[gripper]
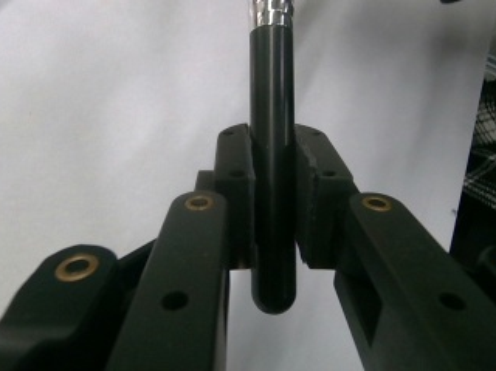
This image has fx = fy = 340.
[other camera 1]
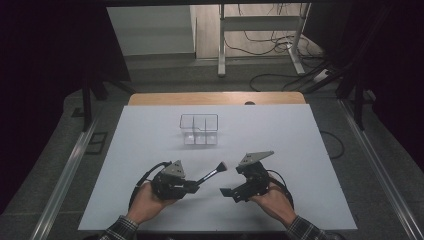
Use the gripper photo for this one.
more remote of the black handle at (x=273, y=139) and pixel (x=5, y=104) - pixel (x=5, y=104)
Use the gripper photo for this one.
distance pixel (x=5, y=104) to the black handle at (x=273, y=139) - 5.9 inches
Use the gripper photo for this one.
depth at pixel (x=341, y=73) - 8.3 inches
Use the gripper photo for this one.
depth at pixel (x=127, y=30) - 7.8 inches
